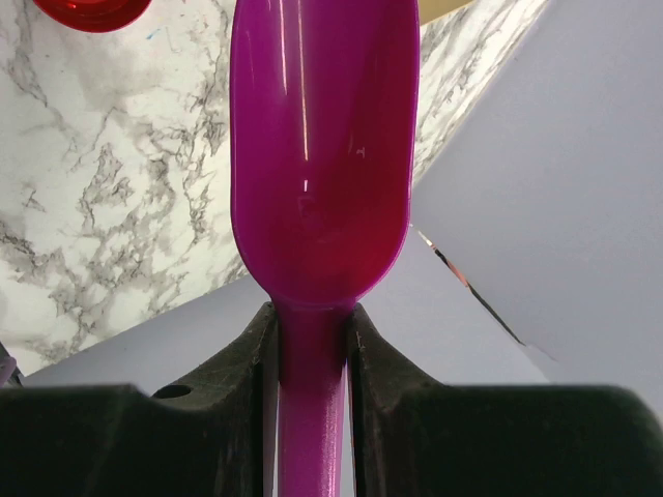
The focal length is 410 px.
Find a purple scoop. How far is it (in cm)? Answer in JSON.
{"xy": [325, 71], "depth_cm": 12.7}
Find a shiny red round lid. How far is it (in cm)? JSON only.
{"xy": [81, 18], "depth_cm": 21.3}
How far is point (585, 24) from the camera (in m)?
0.564
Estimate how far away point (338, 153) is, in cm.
13.3
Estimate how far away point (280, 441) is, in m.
0.137
